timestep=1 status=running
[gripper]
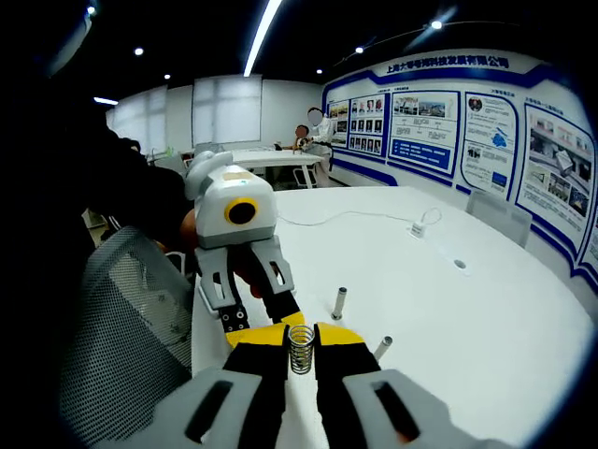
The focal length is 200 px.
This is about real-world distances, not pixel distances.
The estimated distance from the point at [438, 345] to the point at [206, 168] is 37.0 centimeters.
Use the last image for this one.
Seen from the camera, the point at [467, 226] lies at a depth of 62.8 centimeters.
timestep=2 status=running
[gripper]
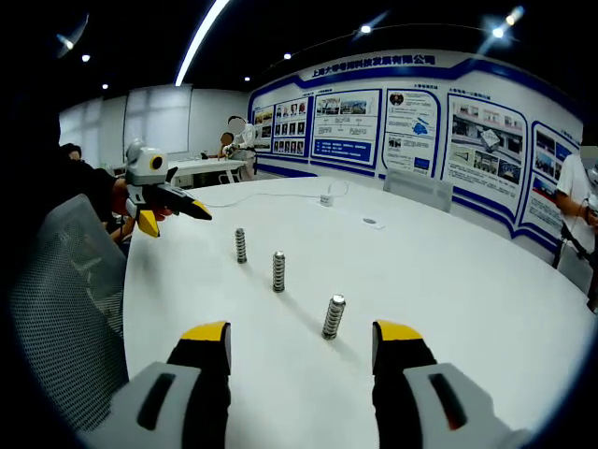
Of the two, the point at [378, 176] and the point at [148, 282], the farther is the point at [378, 176].
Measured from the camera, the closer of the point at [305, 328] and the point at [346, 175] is the point at [305, 328].
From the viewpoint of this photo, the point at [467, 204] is 150.0 centimeters away.
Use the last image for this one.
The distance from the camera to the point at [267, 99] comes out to 362.2 centimeters.
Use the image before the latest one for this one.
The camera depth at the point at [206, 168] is 14.9 centimeters.
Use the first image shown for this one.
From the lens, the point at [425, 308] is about 27.8 centimeters away.
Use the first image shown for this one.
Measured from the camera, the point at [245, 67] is 292.7 centimeters away.
